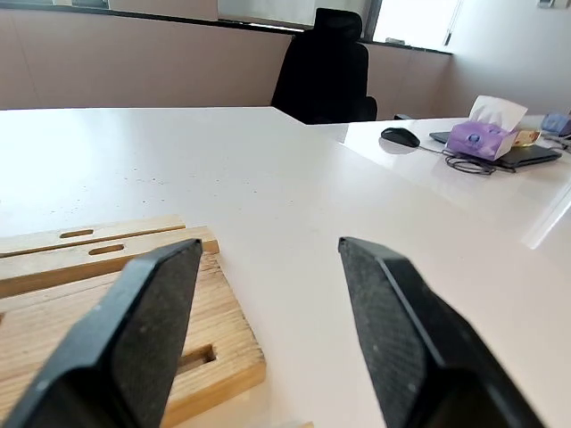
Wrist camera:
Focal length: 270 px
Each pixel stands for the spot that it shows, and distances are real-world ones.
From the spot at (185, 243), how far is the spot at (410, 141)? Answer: They're about 74.9 cm apart.
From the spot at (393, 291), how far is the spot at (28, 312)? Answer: They're about 25.4 cm apart.
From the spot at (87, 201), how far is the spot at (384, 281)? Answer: They're about 40.6 cm apart.
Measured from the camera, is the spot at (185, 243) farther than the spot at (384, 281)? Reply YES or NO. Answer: YES.
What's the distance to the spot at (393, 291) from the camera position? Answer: The spot at (393, 291) sits about 6.4 cm away.
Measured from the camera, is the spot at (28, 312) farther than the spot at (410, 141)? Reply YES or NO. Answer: NO.
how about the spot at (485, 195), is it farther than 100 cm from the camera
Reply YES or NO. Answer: NO.
